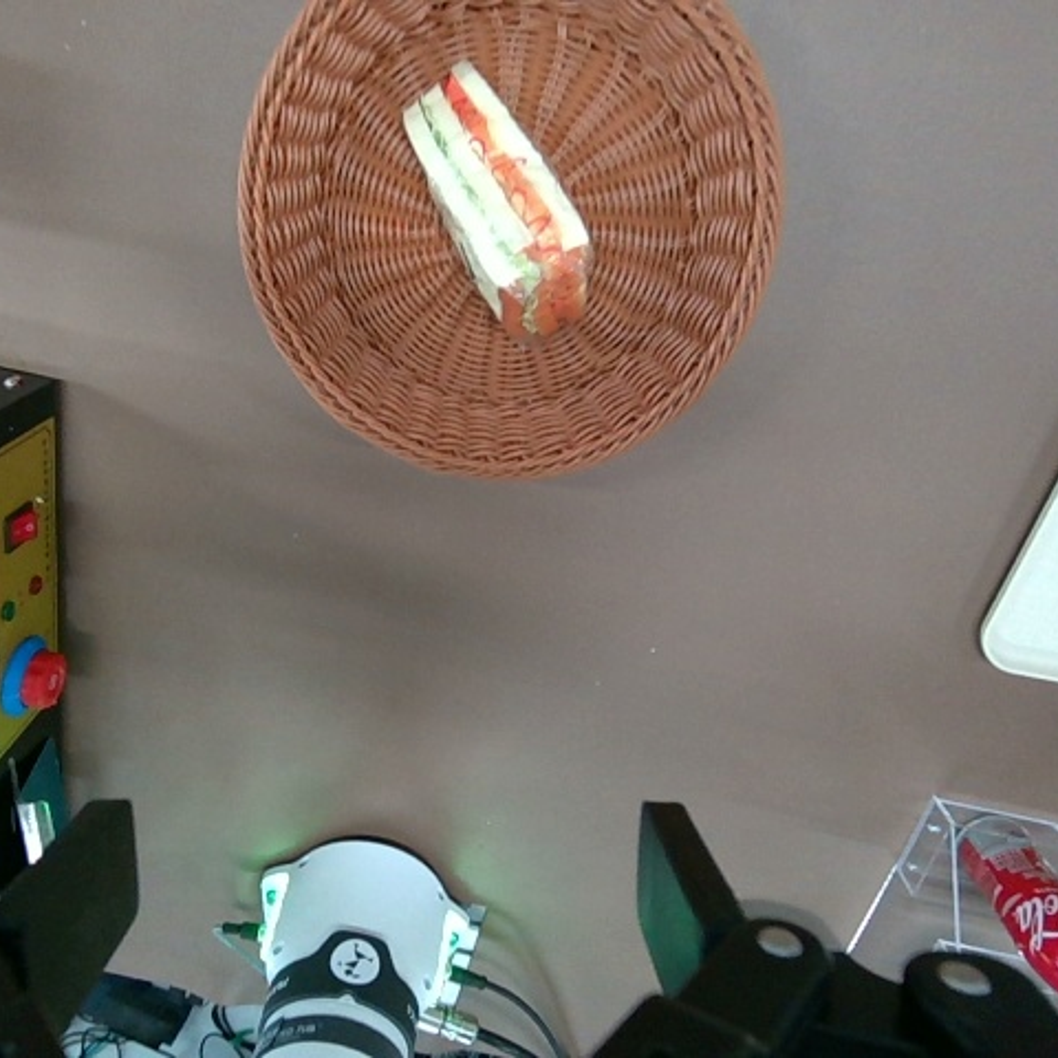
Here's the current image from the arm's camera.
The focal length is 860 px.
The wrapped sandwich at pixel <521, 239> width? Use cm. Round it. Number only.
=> 6
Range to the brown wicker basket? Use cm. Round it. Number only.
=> 47
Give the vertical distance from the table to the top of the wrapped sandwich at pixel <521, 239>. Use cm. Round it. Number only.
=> 13
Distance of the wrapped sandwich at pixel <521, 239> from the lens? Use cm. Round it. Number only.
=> 40
